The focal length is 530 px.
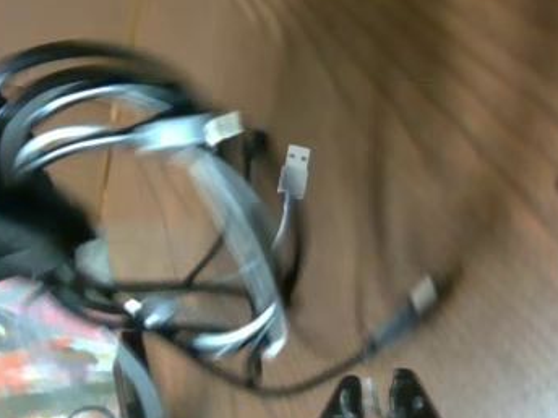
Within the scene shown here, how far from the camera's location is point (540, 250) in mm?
160

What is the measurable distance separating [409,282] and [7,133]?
0.163 meters

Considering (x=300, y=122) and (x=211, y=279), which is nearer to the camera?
(x=300, y=122)

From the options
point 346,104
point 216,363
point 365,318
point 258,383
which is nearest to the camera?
point 365,318

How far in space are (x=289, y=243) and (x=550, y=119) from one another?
7.28 inches

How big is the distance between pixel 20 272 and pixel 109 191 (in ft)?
2.308

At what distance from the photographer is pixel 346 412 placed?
0.247 ft

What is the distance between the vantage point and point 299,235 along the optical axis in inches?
12.13

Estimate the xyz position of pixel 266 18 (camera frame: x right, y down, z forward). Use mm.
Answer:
(-7, -133, 380)

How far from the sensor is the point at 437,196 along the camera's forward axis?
0.678 ft

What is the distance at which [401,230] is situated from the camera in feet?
0.739

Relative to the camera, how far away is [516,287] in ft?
0.549

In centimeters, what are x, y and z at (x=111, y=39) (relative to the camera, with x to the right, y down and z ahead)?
(-23.4, -24.1, 80.8)

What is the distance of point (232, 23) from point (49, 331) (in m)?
0.827

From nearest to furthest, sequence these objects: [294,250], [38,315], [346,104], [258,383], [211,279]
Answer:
1. [346,104]
2. [294,250]
3. [258,383]
4. [211,279]
5. [38,315]

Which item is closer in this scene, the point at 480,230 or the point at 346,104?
the point at 480,230

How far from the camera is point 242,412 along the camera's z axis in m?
0.361

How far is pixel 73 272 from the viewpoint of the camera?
0.707 ft

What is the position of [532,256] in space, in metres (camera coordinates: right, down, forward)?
(0.084, 0.016, 0.162)

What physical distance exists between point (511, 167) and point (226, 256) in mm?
270

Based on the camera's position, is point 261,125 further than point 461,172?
Yes

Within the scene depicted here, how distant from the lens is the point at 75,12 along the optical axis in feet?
2.544

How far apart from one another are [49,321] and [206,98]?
73.7cm
